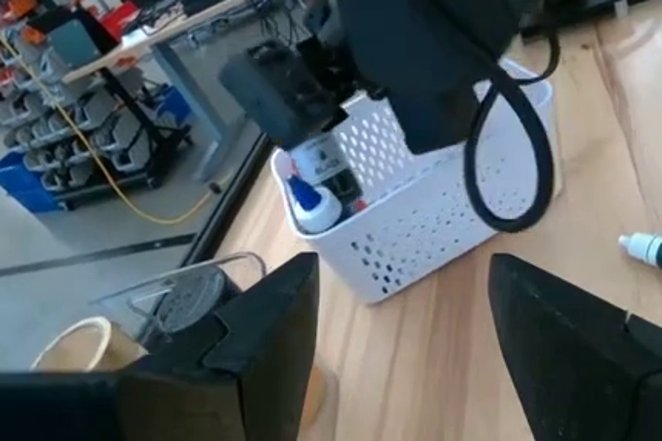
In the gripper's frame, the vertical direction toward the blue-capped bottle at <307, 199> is down.
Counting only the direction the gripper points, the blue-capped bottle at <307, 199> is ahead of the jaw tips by 7.7 inches.
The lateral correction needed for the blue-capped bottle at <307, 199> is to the left.
